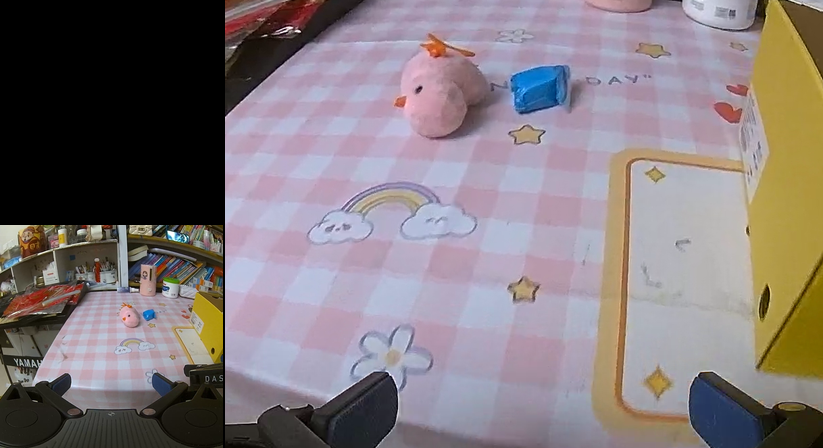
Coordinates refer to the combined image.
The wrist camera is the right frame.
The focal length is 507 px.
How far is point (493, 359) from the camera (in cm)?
23.8
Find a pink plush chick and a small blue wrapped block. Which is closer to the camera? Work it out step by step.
Pink plush chick: at (439, 97), depth ≈ 33.3 cm
Small blue wrapped block: at (537, 89), depth ≈ 37.1 cm
Compare the depths: 33.3 < 37.1
Closer: pink plush chick
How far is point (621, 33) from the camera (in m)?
0.496
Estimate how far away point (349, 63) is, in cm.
45.7
